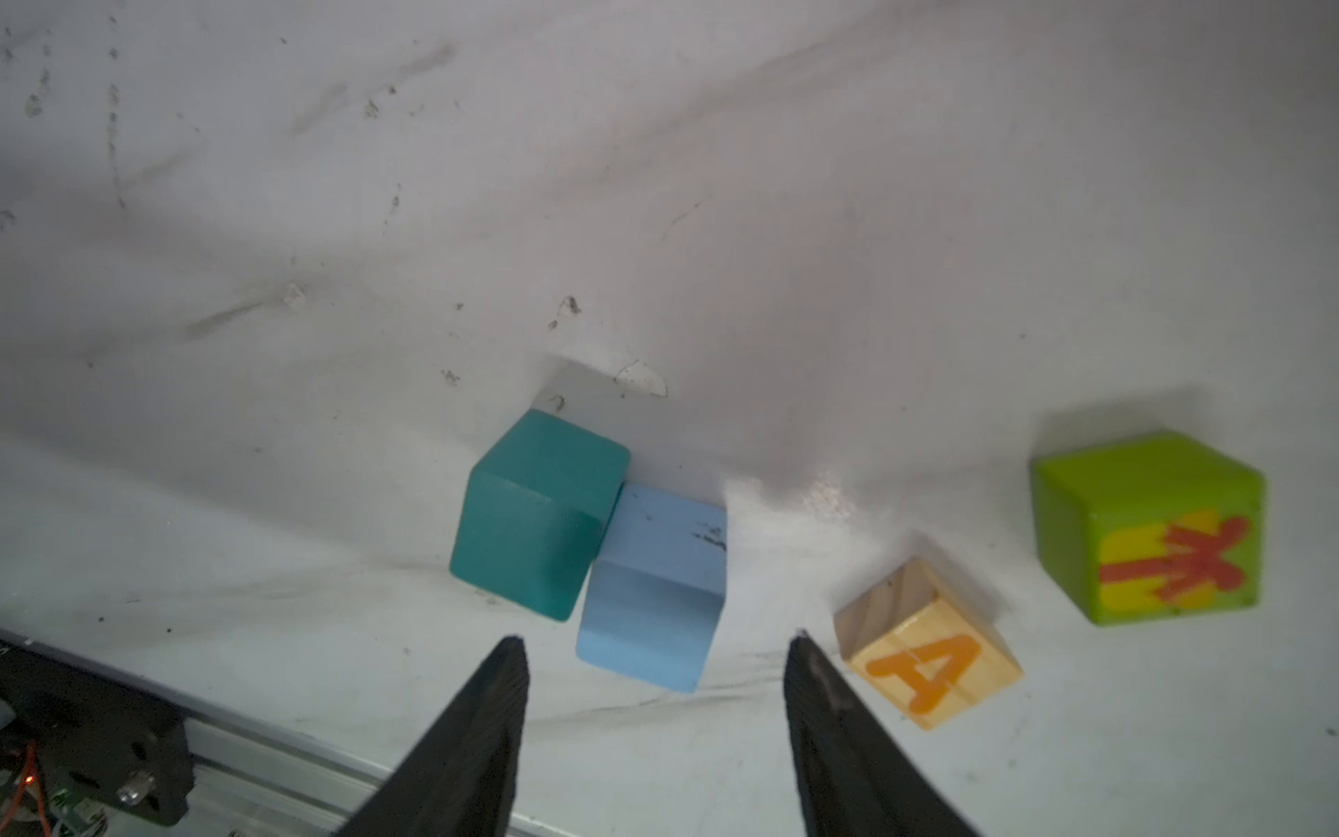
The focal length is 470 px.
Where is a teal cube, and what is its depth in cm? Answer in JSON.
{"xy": [539, 515], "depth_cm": 9.9}
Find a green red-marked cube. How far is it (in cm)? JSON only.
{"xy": [1148, 529], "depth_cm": 9.0}
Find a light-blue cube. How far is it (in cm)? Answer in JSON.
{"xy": [656, 586], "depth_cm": 10.1}
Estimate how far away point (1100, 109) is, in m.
0.086
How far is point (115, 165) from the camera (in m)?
0.120
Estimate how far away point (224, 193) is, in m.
0.118
